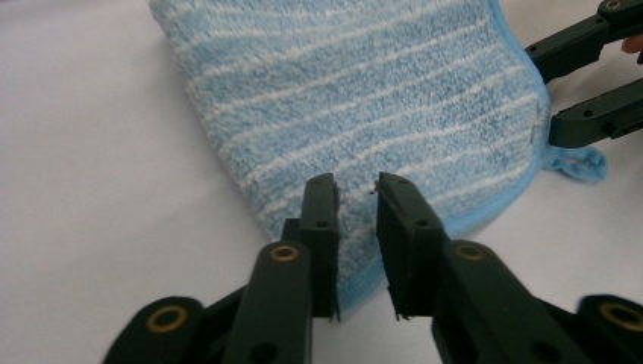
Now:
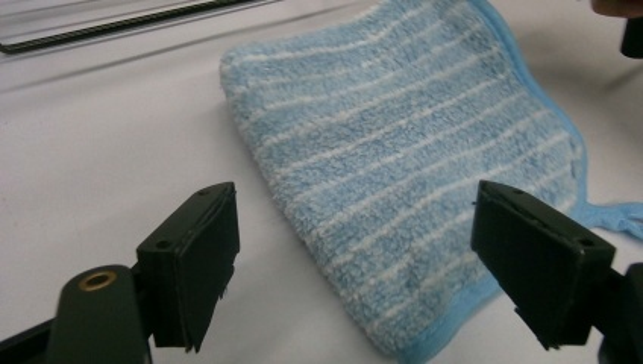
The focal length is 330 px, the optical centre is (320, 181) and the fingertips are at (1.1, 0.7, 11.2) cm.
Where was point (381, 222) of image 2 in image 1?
[320, 172]
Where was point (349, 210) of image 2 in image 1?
[289, 156]
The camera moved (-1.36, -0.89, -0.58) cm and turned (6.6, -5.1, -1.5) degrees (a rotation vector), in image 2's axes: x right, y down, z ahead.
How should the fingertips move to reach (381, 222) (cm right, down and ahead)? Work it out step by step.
Same point in image 1: (320, 172)
Lens distortion: small
Without the rotation = (320, 172) rotated by (-6.6, 5.1, 1.5) degrees = (349, 211)
Shift in x = 349 - 381 = -32 px
Pixels from centre = 349 - 320 = 29 px
Depth = (focal length * move right - pixels from centre * move ahead) / shift = (330 * (-1.36) - 29 * (-0.58)) / (-32) = (-448.8 - (-16.82)) / (-32) = -431.98 / (-32) = 13.5 cm
Right of the camera = (x - centre x) * depth / focal length = (381 - 320) * 13.5 / 330 = 2.5 cm
Down from the camera = (y - centre y) * depth / focal length = (222 - 181) * 13.5 / 330 = 1.7 cm
From the fingertips = (right, down, depth) - fingertips = (2.5, 1.7, 13.5) - (1.1, 0.7, 11.2) = (1.4, 1.0, 2.3) cm
If I closed now, would that point be between the fingertips? no
